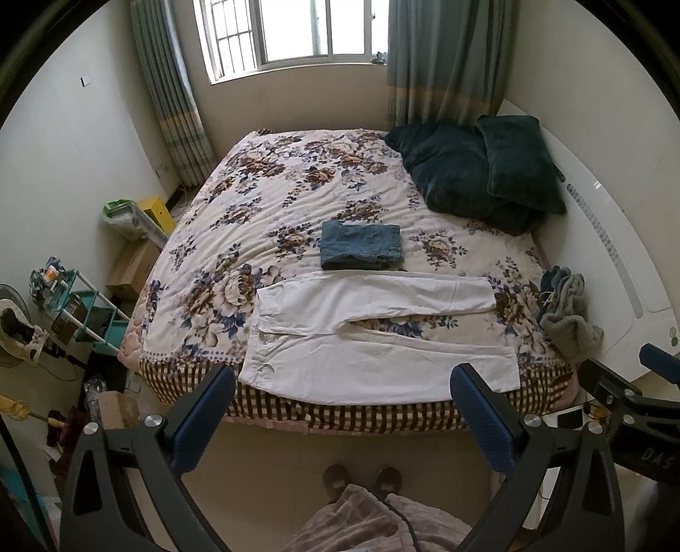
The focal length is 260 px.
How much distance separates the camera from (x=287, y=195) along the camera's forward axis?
1.100 m

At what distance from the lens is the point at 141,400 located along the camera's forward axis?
1.035m

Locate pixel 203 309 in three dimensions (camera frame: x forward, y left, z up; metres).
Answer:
(0.799, 0.440, -0.069)

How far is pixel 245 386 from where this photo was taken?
64.4 cm

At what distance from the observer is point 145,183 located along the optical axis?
1.602 m

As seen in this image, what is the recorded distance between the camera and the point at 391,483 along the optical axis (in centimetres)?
73.3

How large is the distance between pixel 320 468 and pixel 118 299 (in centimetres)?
164.3

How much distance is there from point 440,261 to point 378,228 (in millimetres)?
237

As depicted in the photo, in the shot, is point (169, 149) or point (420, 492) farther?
point (169, 149)

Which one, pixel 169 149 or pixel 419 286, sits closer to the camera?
pixel 419 286

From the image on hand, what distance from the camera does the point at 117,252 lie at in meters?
1.348

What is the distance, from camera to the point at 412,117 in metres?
1.418

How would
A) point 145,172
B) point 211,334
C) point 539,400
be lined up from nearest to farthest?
point 539,400 < point 211,334 < point 145,172

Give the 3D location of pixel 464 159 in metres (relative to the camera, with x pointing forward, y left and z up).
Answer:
(0.926, -0.530, 0.540)

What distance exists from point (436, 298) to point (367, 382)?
306 mm

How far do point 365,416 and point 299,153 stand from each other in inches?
51.84

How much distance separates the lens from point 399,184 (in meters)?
1.105
